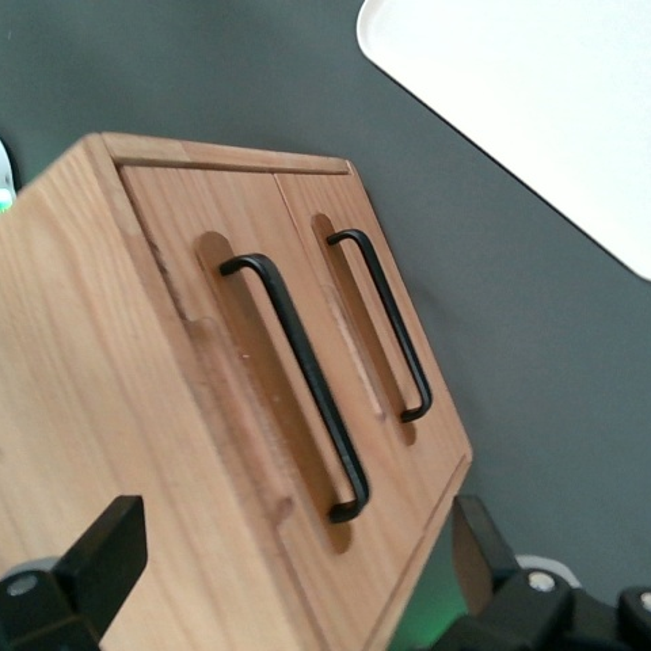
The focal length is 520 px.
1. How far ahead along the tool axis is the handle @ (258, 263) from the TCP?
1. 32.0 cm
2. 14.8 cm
2
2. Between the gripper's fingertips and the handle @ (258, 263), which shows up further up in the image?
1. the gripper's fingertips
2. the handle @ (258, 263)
2
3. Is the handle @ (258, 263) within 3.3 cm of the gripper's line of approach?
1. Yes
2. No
2
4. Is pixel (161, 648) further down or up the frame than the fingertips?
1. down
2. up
1
